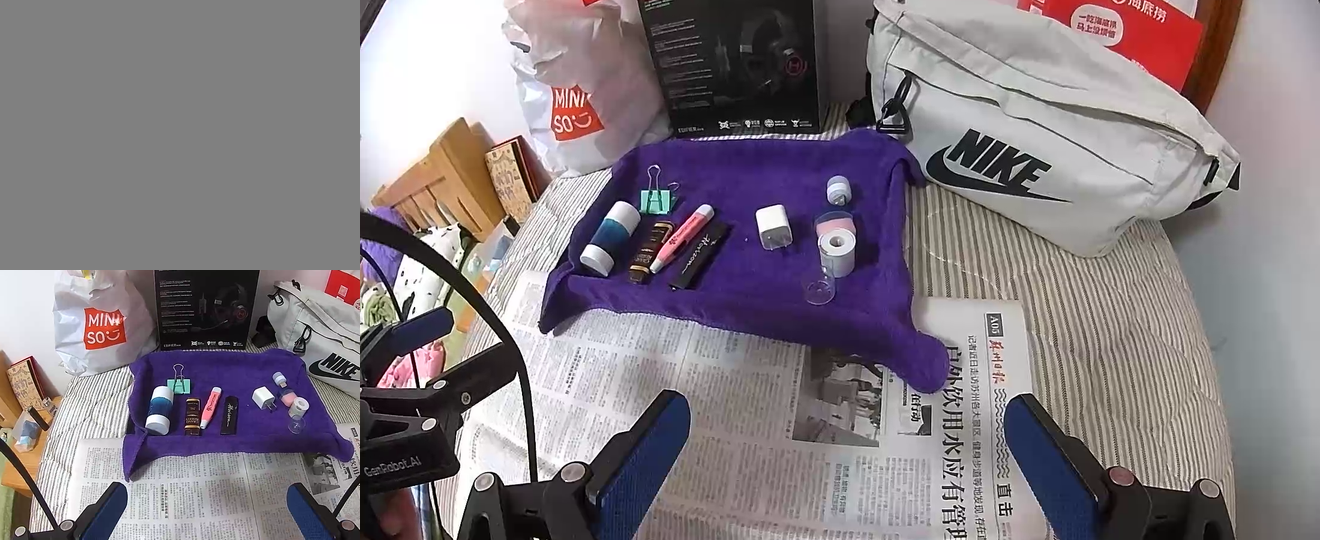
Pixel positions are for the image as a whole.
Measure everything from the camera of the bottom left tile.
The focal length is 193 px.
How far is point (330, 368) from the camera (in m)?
0.353
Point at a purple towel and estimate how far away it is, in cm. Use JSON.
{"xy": [220, 399], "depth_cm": 34.2}
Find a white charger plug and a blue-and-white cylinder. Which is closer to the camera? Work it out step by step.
White charger plug: at (262, 398), depth ≈ 31.6 cm
Blue-and-white cylinder: at (160, 410), depth ≈ 28.0 cm
Depths: 28.0 < 31.6
Answer: blue-and-white cylinder
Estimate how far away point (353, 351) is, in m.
0.309
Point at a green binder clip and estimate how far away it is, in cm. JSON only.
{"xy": [180, 383], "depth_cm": 33.9}
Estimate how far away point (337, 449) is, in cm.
27.3
